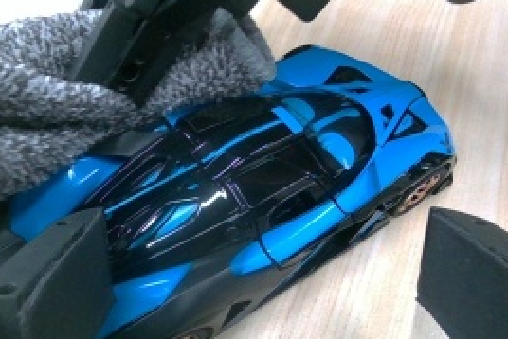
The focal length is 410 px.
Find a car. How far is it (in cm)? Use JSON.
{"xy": [237, 192], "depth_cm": 11.0}
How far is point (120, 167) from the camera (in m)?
0.119
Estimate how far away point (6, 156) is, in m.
0.108
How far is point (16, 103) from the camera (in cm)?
10.7
